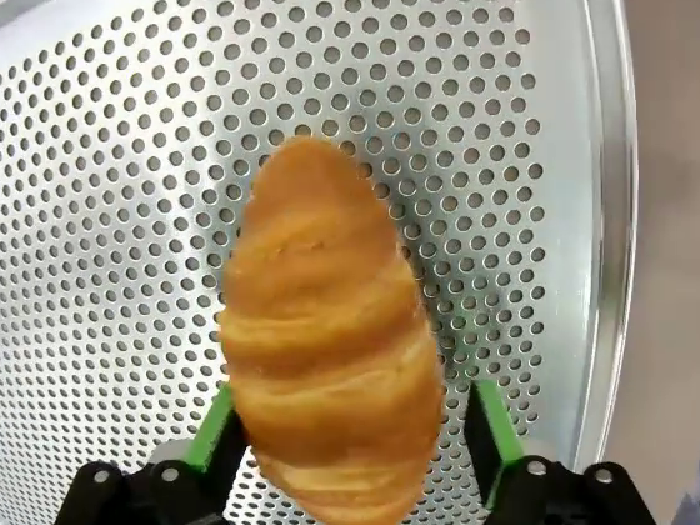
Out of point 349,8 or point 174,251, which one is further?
point 174,251

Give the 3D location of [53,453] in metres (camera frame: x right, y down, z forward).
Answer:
(-0.154, 0.098, 0.184)

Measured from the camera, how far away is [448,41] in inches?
4.69

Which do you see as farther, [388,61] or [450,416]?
[450,416]

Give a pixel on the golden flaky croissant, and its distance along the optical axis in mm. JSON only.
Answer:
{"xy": [325, 336], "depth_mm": 108}

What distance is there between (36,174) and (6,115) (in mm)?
27

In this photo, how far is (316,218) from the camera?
0.108m

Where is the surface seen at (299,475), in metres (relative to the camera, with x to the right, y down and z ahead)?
(-0.014, 0.059, 0.115)

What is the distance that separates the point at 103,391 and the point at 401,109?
161 millimetres

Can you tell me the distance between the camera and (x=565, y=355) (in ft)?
0.503

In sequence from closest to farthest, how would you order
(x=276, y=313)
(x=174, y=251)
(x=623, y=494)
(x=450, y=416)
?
1. (x=623, y=494)
2. (x=276, y=313)
3. (x=174, y=251)
4. (x=450, y=416)

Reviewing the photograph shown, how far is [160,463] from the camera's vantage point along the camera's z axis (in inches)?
3.69

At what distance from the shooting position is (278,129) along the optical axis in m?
0.129

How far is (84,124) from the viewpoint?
0.129 meters

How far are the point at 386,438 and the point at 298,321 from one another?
3.8 cm

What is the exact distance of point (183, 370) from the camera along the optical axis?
161 millimetres

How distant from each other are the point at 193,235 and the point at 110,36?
7.2 centimetres

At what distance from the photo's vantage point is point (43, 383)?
16.8cm
